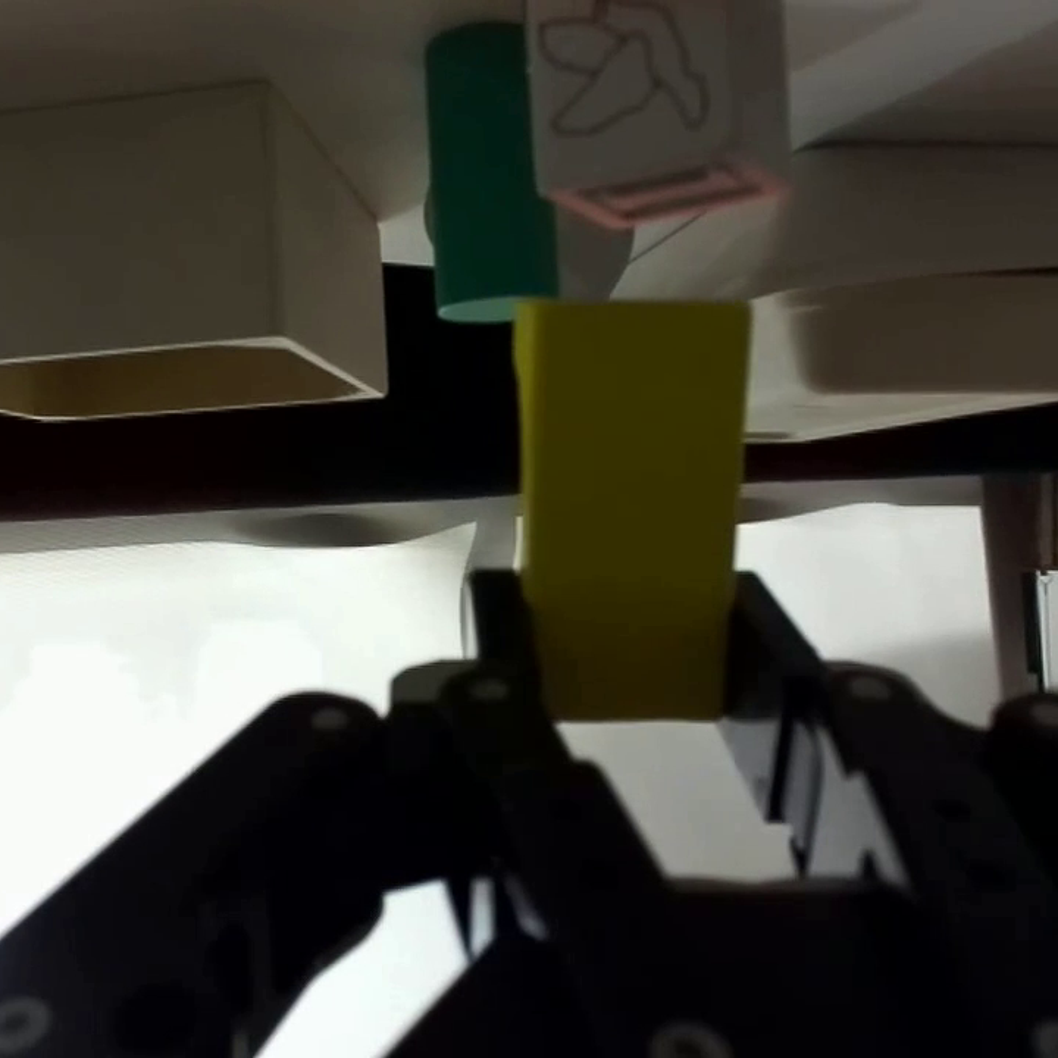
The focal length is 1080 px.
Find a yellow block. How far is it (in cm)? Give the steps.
Pixel: (631, 369)
Edge pixels: (632, 303), (632, 719)
Apparent span = 719 - 303 = 416 px
Real span ≈ 5.8 cm
Depth = focal length · real span / apparent span = 1080 · 5.8 / 416 = 15.1 cm
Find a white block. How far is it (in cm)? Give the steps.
Pixel: (657, 71)
Edge pixels: (532, 113), (786, 113)
Apparent span = 786 - 532 = 254 px
Real span ≈ 3.7 cm
Depth = focal length · real span / apparent span = 1080 · 3.7 / 254 = 15.7 cm
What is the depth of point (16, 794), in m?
1.084
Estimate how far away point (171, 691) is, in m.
1.165
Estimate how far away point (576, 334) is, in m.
0.143
